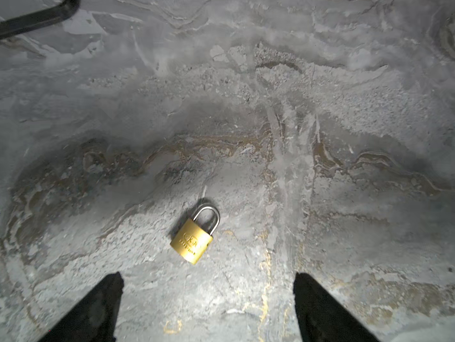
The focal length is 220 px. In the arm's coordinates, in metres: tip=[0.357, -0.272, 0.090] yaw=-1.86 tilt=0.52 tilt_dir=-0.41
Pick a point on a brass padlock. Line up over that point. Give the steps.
Brass padlock: at (192, 240)
Where the gripper would land: (201, 244)
Error right in the picture ≈ -0.006 m
Error up in the picture ≈ 0.002 m
Picture right, in the arm's axes = (cos(yaw), sin(yaw)) = (cos(-1.86), sin(-1.86)) = (-0.285, -0.958)
Picture up, in the arm's axes = (-sin(yaw), cos(yaw)) = (0.958, -0.285)
Move = error right * picture right + error up * picture up = -0.006 * (-0.285, -0.958) + 0.002 * (0.958, -0.285) = (0.004, 0.005) m
New position = tip + move = (0.357, -0.272) + (0.004, 0.005) = (0.361, -0.267) m
Length of the move = sqrt(0.004^2 + 0.005^2) = 0.006 m
Lined up to begin with (within 0.02 m)? 0.006 < 0.02, so yes
